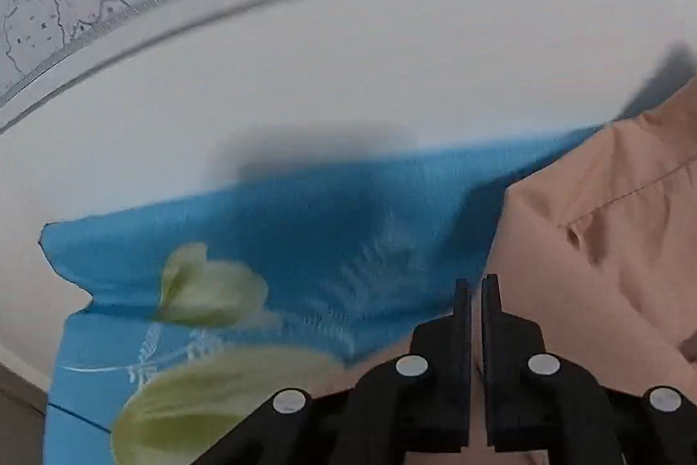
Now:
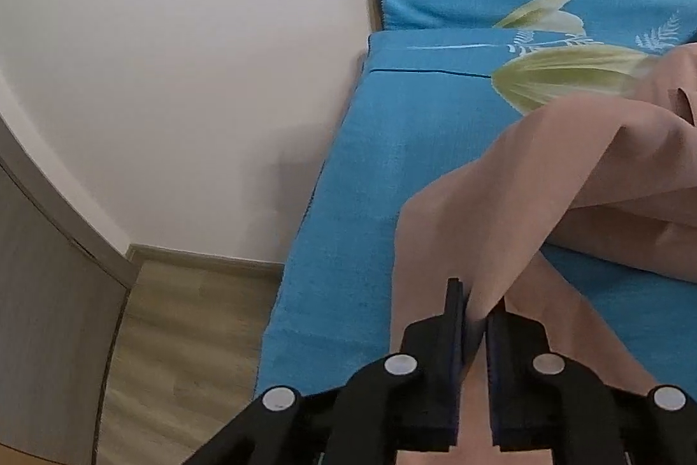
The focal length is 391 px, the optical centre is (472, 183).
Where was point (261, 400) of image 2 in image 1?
on the gripper
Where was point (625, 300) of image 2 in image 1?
out of view
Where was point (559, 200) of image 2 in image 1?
out of view
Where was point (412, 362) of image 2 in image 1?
on the gripper
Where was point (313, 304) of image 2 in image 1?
out of view
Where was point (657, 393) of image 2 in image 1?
on the gripper
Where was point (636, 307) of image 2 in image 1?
out of view
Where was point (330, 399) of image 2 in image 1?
on the gripper
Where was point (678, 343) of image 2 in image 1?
out of view
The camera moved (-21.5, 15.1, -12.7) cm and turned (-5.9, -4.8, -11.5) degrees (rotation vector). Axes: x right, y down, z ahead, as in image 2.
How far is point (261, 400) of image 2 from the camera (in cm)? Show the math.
In image 1: it moves with the camera, so can't triangulate
Depth ≈ 6.0 cm
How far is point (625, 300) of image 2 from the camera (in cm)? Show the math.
In image 1: out of view, so can't triangulate
Depth ≈ 16.2 cm
